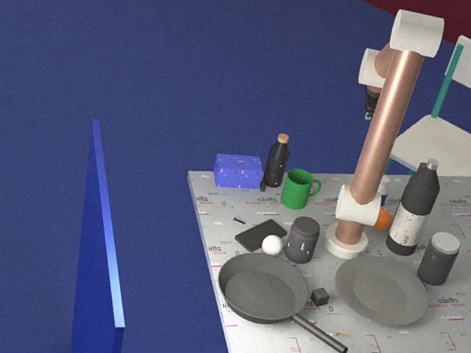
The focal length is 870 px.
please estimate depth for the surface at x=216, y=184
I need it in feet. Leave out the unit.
8.5
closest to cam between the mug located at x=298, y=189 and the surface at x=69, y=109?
mug located at x=298, y=189
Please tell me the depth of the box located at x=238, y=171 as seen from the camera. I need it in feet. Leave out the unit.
8.5
